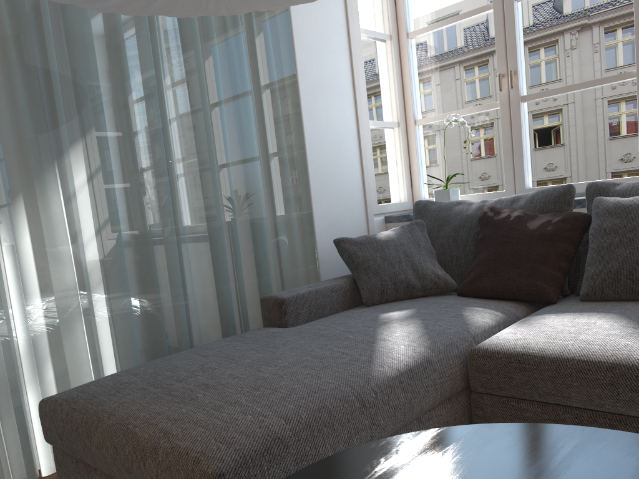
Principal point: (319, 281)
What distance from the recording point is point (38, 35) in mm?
1933

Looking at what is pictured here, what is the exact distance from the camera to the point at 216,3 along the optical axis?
1410 millimetres

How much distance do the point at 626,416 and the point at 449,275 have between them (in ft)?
4.04

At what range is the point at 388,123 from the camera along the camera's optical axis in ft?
11.3

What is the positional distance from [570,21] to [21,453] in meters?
62.3

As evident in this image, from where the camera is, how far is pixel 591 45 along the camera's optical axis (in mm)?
52174

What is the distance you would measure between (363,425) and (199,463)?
0.45 m

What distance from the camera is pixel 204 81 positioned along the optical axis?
2437 millimetres

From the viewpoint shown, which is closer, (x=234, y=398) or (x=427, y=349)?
(x=234, y=398)

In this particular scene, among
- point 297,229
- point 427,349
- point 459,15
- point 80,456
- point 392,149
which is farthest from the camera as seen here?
point 392,149

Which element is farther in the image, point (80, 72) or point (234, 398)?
point (80, 72)

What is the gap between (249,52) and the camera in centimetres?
262

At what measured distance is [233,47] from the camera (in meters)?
2.55

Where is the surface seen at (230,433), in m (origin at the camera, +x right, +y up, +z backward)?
(-0.20, -0.35, -1.25)

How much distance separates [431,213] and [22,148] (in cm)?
184

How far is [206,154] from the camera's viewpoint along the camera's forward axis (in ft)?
8.03

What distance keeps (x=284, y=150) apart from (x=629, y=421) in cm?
195

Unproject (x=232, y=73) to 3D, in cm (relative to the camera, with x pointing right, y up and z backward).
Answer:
(-40, 96, -255)

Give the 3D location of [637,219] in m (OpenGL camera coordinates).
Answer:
(1.18, 0.23, -2.04)

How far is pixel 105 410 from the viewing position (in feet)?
5.03

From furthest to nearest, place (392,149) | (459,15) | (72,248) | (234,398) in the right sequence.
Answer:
1. (392,149)
2. (459,15)
3. (72,248)
4. (234,398)

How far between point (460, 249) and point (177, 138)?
138 centimetres

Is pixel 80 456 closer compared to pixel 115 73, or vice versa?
pixel 80 456
